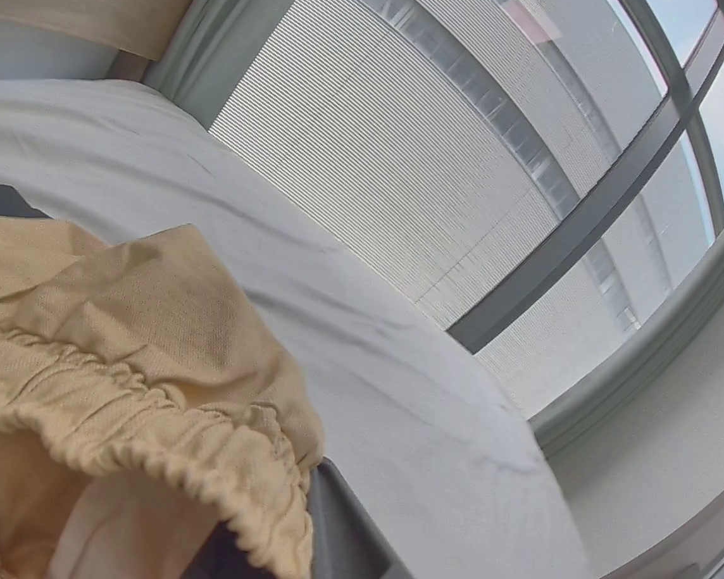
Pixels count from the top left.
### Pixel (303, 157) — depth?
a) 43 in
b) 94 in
a) 43 in

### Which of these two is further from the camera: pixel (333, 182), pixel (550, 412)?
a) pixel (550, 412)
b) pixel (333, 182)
a) pixel (550, 412)

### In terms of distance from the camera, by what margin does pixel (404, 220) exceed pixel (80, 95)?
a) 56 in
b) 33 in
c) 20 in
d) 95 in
b) 33 in

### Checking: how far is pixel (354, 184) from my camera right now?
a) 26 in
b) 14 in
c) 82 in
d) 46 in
d) 46 in

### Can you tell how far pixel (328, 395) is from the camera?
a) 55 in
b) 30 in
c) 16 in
c) 16 in

